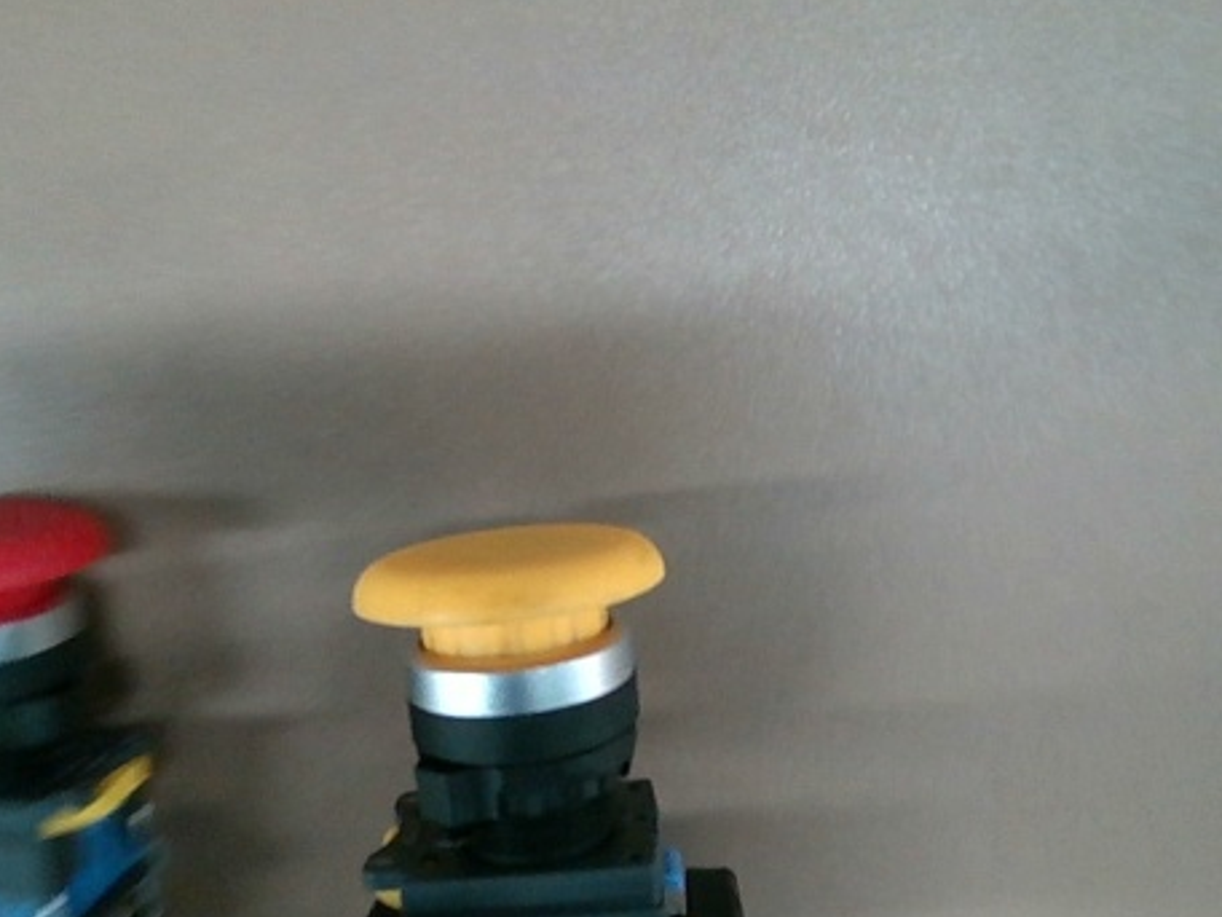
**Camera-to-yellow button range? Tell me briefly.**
Close to 0.122m.

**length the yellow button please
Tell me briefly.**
That's around 0.036m.

